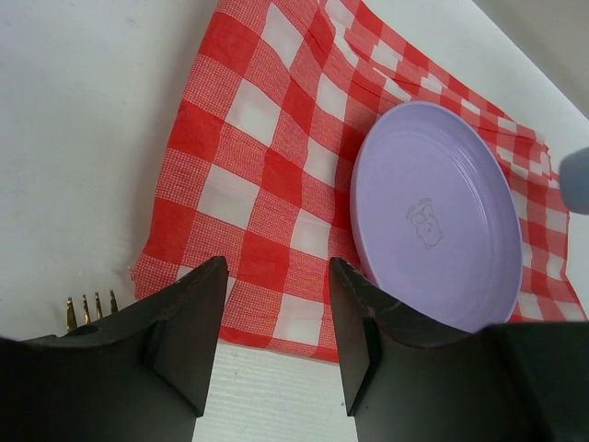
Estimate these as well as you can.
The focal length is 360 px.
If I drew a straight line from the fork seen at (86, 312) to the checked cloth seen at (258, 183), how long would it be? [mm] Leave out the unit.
110
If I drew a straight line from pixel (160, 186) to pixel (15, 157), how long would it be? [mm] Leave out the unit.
70
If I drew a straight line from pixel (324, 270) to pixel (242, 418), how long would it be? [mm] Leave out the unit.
100
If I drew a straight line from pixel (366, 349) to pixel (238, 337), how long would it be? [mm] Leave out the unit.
130
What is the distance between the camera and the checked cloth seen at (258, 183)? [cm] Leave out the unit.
20.9
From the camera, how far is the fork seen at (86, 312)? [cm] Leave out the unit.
17.3
